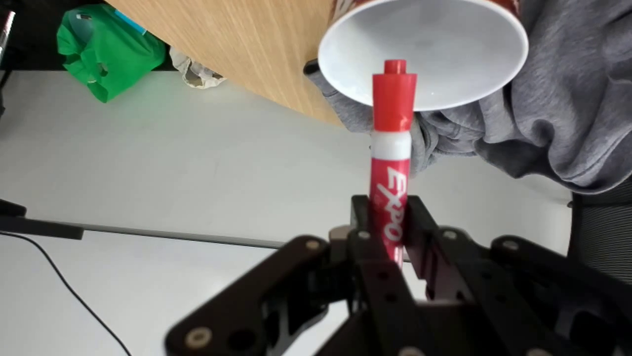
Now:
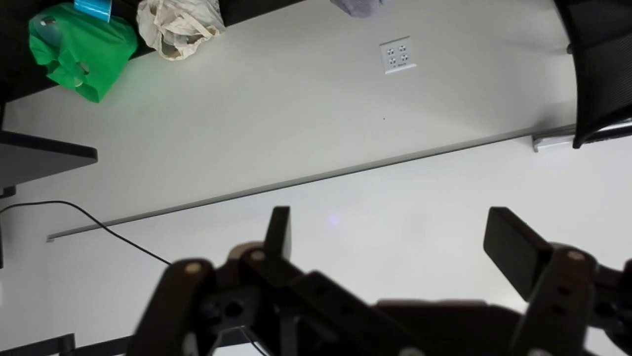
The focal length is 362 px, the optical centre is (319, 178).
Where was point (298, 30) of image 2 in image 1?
hidden
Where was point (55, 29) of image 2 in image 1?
[88, 26]
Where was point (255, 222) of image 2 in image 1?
[221, 272]
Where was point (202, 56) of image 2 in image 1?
[222, 91]
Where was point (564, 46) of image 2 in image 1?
[566, 198]
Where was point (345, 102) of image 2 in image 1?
[347, 182]
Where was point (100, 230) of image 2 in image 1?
hidden
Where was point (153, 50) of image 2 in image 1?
[177, 71]
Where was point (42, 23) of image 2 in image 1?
[77, 17]
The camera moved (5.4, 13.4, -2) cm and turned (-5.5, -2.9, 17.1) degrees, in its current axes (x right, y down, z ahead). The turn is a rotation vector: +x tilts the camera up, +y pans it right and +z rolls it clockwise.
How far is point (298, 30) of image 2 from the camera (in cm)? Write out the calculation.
Same point in image 1: hidden, so can't triangulate
Depth by eye: about 150.1 cm
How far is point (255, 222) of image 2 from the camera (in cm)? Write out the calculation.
Same point in image 1: (221, 272)
Lens distortion: small
Corrected for the turn = (221, 272) rotated by (5.5, 2.9, -17.1) degrees = (268, 256)
Shift in y = 256 - 222 = 34 px
Pixels from centre = 256 - 178 = 78 px
Depth = (focal length * move down - pixels from centre * move ahead) / shift = (362 * 13.4 - 78 * (-2)) / 34 = (4850.8 - (-156)) / 34 = 5006.8 / 34 = 147.3 cm
